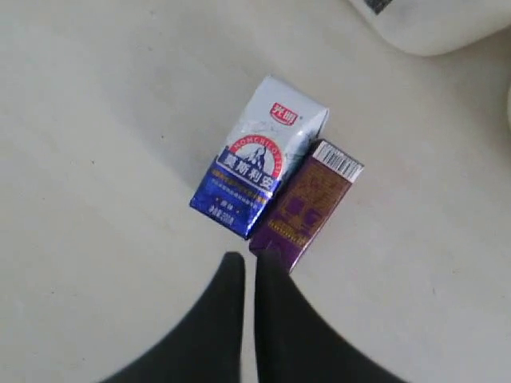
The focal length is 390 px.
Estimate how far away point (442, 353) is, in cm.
29.1
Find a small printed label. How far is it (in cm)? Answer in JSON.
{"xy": [346, 167], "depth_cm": 24.5}
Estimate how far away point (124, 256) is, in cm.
30.2
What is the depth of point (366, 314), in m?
0.29
